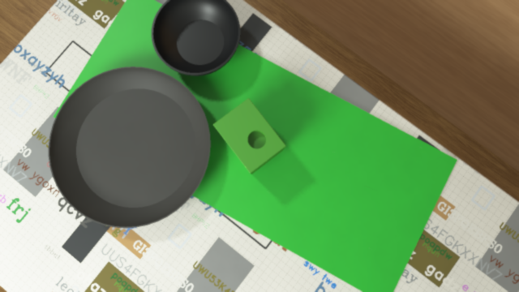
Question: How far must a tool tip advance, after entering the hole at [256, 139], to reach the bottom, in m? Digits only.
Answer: 0.009

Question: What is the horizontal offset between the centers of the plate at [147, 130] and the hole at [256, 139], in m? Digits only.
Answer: 0.162

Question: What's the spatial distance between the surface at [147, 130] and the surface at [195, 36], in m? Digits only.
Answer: 0.144

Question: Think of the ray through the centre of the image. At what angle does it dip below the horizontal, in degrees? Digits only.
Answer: 84

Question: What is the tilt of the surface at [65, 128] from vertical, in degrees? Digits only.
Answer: 47

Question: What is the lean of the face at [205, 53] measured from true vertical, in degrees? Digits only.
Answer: 90

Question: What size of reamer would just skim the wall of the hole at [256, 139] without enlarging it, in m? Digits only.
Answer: 0.022

